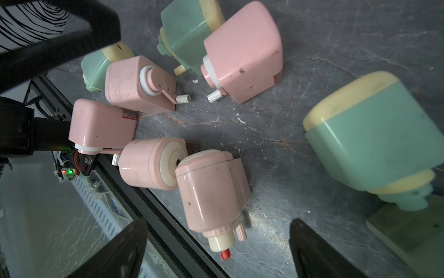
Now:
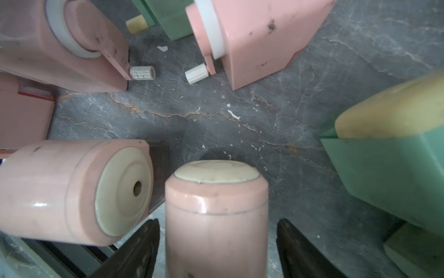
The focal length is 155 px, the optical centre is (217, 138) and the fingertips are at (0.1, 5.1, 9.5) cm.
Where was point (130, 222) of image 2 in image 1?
[175, 181]
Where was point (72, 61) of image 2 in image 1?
[147, 98]
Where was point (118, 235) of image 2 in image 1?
[171, 187]
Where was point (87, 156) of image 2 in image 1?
[155, 145]
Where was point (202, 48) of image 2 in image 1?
[210, 84]
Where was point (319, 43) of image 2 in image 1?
[304, 62]
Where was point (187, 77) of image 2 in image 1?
[209, 98]
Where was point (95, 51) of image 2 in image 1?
[158, 91]
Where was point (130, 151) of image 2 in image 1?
[174, 143]
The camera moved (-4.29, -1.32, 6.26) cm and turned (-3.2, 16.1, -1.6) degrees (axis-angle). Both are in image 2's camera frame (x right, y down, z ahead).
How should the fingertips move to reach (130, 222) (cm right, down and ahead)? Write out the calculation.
Match in image 1: (175, 181)
Lens distortion: small
Without the rotation = (175, 181) rotated by (3.2, -16.1, 1.6) degrees = (123, 175)
Parallax in y = 175 - 222 = -47 px
Pixels from centre = 175 - 138 = 37 px
Depth = (focal length * move down - pixels from centre * move ahead) / parallax = (155 * (-1.32) - 37 * 6.26) / (-47) = (-204.6 - 231.62) / (-47) = -436.22 / (-47) = 9.3 cm
Right of the camera ≈ -5.2 cm
Down from the camera ≈ 4.7 cm
From the fingertips = (right, down, depth) - fingertips = (-5.2, 4.7, 9.3) - (0.1, 5.1, 9.5) = (-5.3, -0.4, -0.2) cm
If I closed now, would that point be between the fingertips? no
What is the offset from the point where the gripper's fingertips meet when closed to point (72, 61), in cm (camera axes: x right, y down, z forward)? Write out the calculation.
Match in image 1: (147, 98)
Lens distortion: small
Without the rotation = (147, 98) rotated by (3.2, -16.1, 1.6) degrees = (85, 77)
Parallax in y = 77 - 61 = 16 px
Pixels from centre = 77 - 138 = -61 px
Depth = (focal length * move down - pixels from centre * move ahead) / parallax = (155 * (-1.32) - (-61) * 6.26) / 16 = (-204.6 - (-381.86)) / 16 = 177.26 / 16 = 11.1 cm
Right of the camera ≈ -10.4 cm
Down from the camera ≈ -5.2 cm
From the fingertips = (right, down, depth) - fingertips = (-10.4, -5.2, 11.1) - (0.1, 5.1, 9.5) = (-10.5, -10.3, 1.6) cm
If I closed now, would that point be between the fingertips? no
